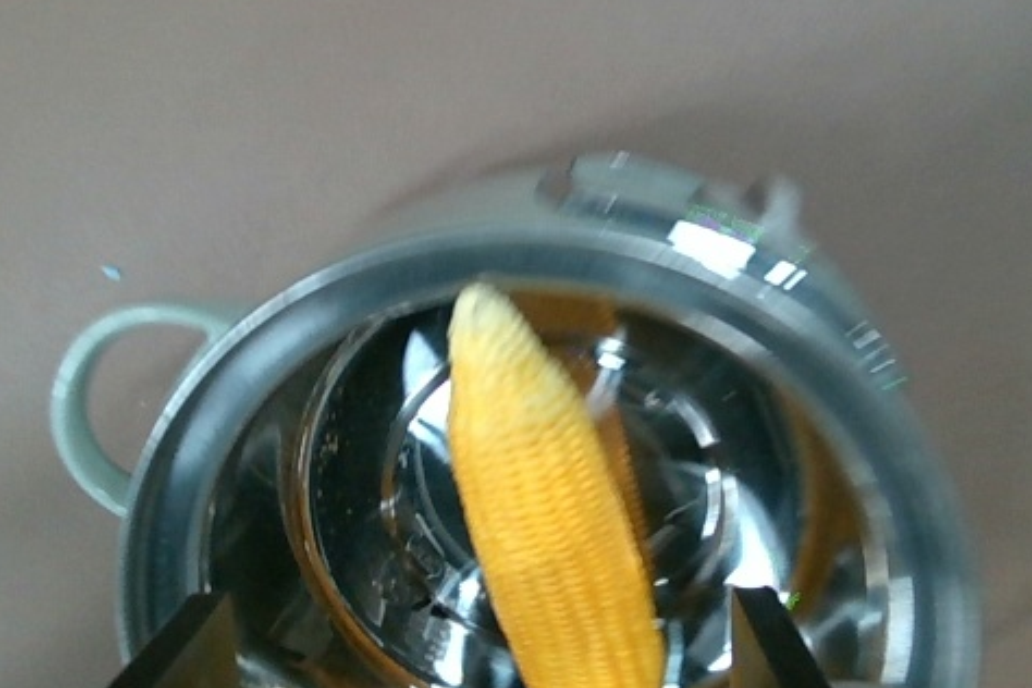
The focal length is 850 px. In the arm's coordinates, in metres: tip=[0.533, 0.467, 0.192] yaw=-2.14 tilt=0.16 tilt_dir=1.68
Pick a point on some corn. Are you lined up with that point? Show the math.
Corn: at (554, 541)
Spot straight below the gripper: (530, 462)
Offset right in the picture ≈ 0.005 m
Offset up in the picture ≈ -0.025 m
Picture right, in the arm's axes = (cos(yaw), sin(yaw)) = (cos(-2.14), sin(-2.14)) = (-0.539, -0.842)
Picture up, in the arm's axes = (-sin(yaw), cos(yaw)) = (0.842, -0.539)
Move = offset right * picture right + offset up * picture up = 0.005 * (-0.539, -0.842) + (-0.025) * (0.842, -0.539) = (-0.024, 0.009) m
New position = tip + move = (0.533, 0.467) + (-0.024, 0.009) = (0.509, 0.476) m
Distance to move = sqrt((-0.024)^2 + 0.009^2) = 0.026 m
Lined up (within 0.02 m)? 0.026 >= 0.02, so no
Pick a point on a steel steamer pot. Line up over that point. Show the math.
Steel steamer pot: at (288, 486)
Spot straight below the gripper: (530, 462)
Offset right in the picture ≈ -0.091 m
Offset up in the picture ≈ -0.034 m
Picture right, in the arm's axes = (cos(yaw), sin(yaw)) = (cos(-2.14), sin(-2.14)) = (-0.539, -0.842)
Picture up, in the arm's axes = (-sin(yaw), cos(yaw)) = (0.842, -0.539)
Move = offset right * picture right + offset up * picture up = -0.091 * (-0.539, -0.842) + (-0.034) * (0.842, -0.539) = (0.020, 0.095) m
New position = tip + move = (0.533, 0.467) + (0.020, 0.095) = (0.553, 0.562) m
Distance to move = sqrt(0.020^2 + 0.095^2) = 0.097 m
Lined up before the move (within 0.02 m)? 0.097 >= 0.02, so no
